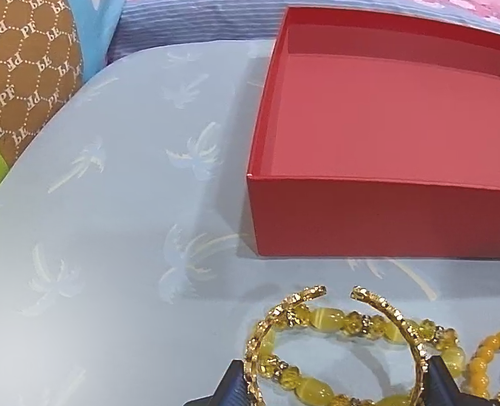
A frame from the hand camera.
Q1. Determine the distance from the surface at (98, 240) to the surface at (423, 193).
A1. Close to 6.5 in.

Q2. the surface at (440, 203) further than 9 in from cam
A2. No.

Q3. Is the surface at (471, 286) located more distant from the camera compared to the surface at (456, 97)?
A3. No.

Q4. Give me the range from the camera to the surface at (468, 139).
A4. Estimated at 9.0 in.

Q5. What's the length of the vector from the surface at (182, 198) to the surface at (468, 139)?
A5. It's about 7.6 in.

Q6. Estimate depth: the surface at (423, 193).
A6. Approximately 5.3 in.

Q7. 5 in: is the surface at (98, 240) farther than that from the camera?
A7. Yes.

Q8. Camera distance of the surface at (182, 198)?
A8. It's about 8.2 in away.

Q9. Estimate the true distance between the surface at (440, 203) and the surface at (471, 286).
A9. Somewhere around 1.9 in.

